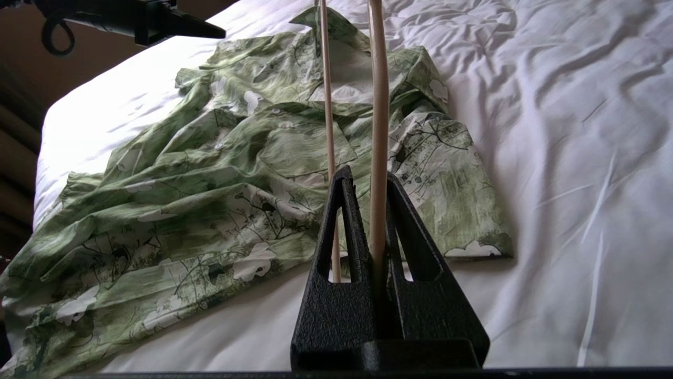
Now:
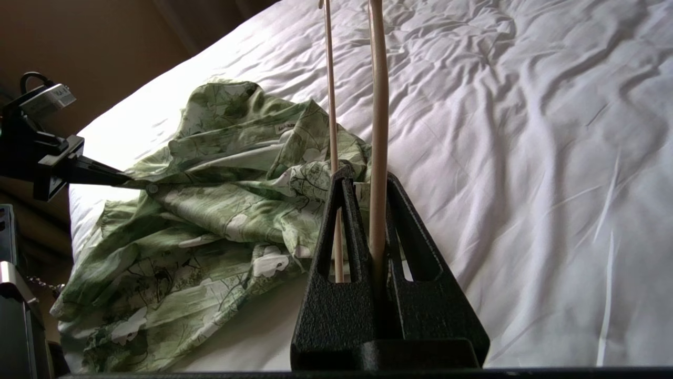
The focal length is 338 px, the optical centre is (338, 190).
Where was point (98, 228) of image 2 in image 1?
[60, 201]
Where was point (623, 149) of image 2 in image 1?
[620, 147]
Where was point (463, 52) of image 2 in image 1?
[459, 41]
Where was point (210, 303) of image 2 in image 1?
[166, 286]
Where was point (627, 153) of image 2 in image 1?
[624, 151]
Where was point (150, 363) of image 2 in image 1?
[94, 347]
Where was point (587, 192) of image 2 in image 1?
[578, 190]
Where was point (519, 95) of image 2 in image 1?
[514, 87]
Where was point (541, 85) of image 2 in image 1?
[538, 77]
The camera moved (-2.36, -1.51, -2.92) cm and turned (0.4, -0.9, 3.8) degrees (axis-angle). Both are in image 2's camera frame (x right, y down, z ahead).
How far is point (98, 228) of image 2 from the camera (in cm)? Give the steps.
Same point in image 1: (60, 201)
Lens distortion: small
With the camera's turn undone = (60, 201) rotated by (-0.4, 0.9, -3.8) degrees = (70, 221)
Disparity in x = 70 - 98 = -28 px
Pixels from centre = 70 - 338 = -268 px
Depth = (focal length · move right - pixels from centre · move ahead) / disparity = (338 · (-2.36) - (-268) · (-2.92)) / (-28) = (-797.68 - 782.56) / (-28) = -1580.24 / (-28) = 56.4 cm
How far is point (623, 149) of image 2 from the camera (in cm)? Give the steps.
Same point in image 1: (620, 147)
Lens distortion: small
With the camera's turn undone = (620, 147) rotated by (-0.4, 0.9, -3.8) degrees = (625, 130)
Disparity in y = 130 - 149 = -19 px
Pixels from centre = 130 - 190 = -60 px
Depth = (focal length · move down - pixels from centre · move ahead) / disparity = (338 · (-1.51) - (-60) · (-2.92)) / (-19) = (-510.38 - 175.2) / (-19) = -685.58 / (-19) = 36.1 cm
